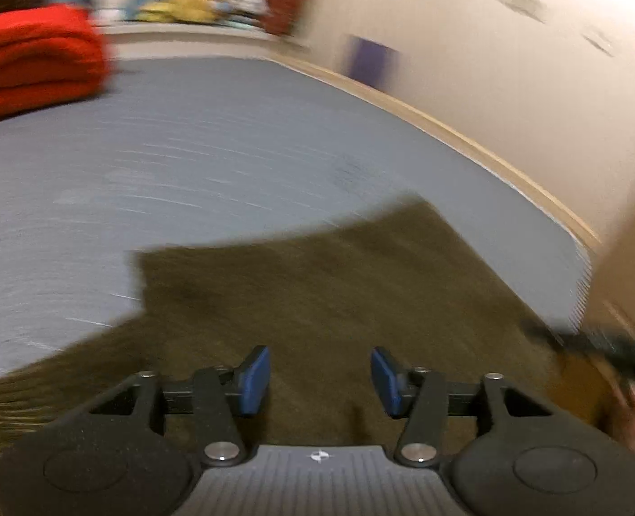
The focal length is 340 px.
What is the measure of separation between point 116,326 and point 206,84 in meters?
0.789

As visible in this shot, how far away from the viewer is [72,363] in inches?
5.40

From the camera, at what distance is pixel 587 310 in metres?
0.888

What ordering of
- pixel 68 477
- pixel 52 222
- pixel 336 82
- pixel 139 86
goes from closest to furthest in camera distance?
pixel 68 477 → pixel 52 222 → pixel 139 86 → pixel 336 82

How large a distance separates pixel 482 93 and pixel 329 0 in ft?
2.845

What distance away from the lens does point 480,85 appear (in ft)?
3.593

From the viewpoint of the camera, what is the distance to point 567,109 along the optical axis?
34.48 inches

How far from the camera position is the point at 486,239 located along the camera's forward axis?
42.0 cm

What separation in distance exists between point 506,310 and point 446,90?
4.030 ft

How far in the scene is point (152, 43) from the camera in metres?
0.960

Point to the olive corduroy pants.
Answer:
(331, 296)

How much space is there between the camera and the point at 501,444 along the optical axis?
0.191 feet

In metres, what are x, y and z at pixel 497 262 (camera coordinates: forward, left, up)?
(0.377, -0.225, -0.003)

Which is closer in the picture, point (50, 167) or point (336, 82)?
point (50, 167)

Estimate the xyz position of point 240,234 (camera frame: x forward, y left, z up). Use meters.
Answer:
(0.290, 0.068, 0.021)

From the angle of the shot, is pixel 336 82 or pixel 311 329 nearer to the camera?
pixel 311 329

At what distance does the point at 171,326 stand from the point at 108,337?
0.040 metres

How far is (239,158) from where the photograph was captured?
42.3 centimetres
